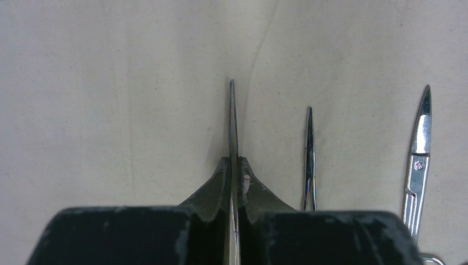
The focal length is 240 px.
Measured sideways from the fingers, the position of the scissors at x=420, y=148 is 0.112 metres right.
